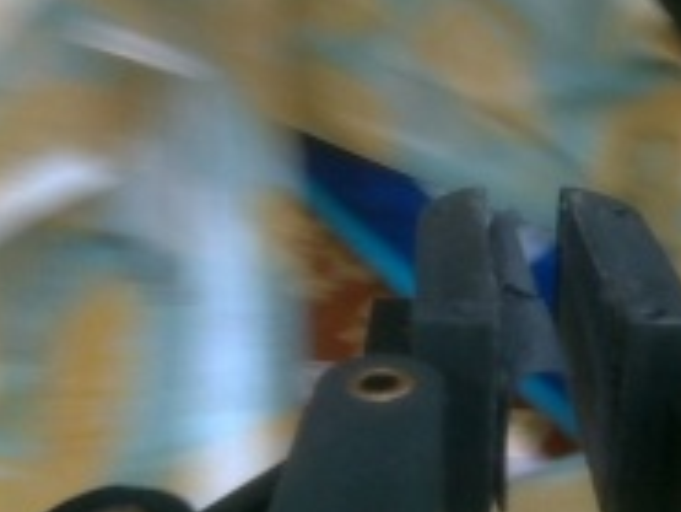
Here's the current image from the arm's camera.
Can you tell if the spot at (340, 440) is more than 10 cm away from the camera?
no

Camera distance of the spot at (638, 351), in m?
0.068

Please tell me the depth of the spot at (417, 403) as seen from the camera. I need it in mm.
63

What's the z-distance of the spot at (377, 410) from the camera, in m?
0.063

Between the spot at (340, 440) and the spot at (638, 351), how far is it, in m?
0.028

